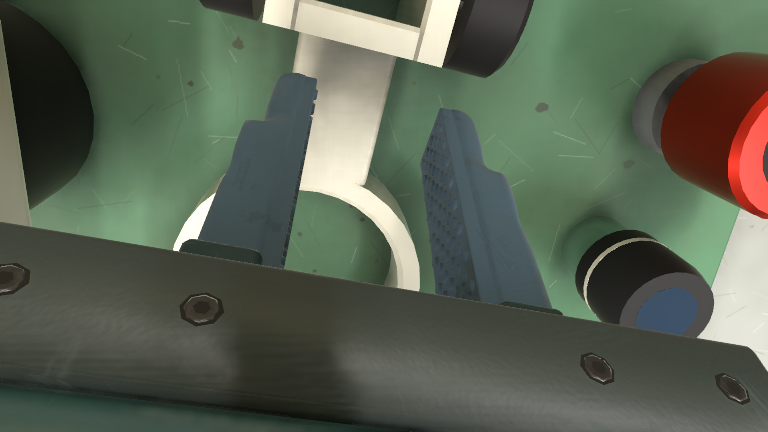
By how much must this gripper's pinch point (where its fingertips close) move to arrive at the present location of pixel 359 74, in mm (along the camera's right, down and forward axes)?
(-4, -19, 17)

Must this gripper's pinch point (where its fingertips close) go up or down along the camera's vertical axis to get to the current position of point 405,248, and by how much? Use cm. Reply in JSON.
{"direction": "down", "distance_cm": 4.0}

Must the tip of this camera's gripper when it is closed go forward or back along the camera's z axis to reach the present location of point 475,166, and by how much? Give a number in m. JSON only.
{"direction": "back", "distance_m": 0.026}

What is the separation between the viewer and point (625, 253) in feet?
0.614

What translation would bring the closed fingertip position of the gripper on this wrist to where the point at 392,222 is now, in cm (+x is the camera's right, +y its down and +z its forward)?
(0.7, 3.0, 3.8)

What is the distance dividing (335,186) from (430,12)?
2.83 inches

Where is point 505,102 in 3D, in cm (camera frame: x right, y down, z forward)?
(4.8, -4.5, 20.2)

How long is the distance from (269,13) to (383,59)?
48 millimetres

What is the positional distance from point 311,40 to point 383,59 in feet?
0.077

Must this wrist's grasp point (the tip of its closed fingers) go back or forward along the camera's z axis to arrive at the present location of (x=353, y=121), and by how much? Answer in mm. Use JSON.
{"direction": "forward", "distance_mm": 23}

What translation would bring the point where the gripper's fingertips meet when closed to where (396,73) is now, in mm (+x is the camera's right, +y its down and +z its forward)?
(8, -26, 44)

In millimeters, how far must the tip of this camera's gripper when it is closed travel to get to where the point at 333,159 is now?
32

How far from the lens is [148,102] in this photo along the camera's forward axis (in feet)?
0.622

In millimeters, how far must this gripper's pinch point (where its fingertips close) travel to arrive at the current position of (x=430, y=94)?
56

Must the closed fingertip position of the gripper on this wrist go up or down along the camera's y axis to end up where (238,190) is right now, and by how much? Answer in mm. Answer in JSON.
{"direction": "down", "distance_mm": 23}

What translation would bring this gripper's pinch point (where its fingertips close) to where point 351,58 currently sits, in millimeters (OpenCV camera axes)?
(-7, -23, 15)

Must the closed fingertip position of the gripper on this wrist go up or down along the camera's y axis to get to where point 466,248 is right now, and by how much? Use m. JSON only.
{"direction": "down", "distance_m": 0.034}

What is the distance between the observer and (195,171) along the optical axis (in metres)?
0.201

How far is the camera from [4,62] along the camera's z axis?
0.418 ft

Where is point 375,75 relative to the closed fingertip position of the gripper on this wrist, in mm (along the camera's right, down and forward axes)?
(1, -19, 18)
